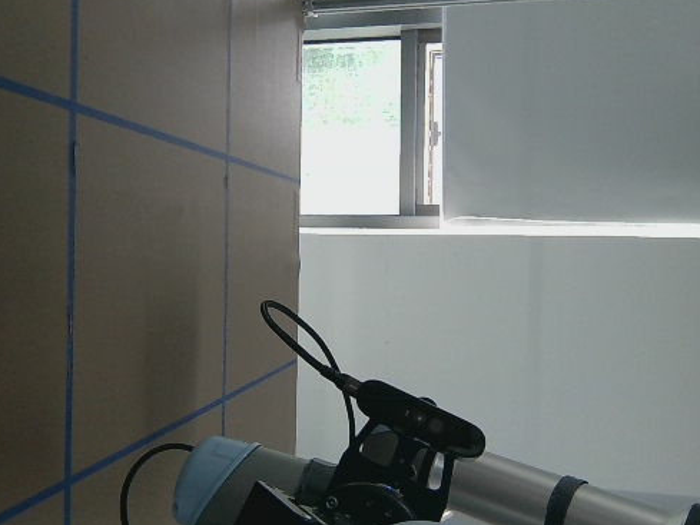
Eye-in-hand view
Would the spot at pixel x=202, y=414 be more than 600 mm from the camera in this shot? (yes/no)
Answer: yes
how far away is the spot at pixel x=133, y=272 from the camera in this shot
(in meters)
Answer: Maybe 0.825 m.
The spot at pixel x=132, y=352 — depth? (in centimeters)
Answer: That's 82.7 cm.
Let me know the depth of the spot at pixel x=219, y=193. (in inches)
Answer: I'd estimate 41.8 in.
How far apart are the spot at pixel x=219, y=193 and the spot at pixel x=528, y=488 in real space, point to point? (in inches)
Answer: Approximately 24.9 in.
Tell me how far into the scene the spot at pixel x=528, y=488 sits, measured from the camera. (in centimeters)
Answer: 74.7 cm, roughly.
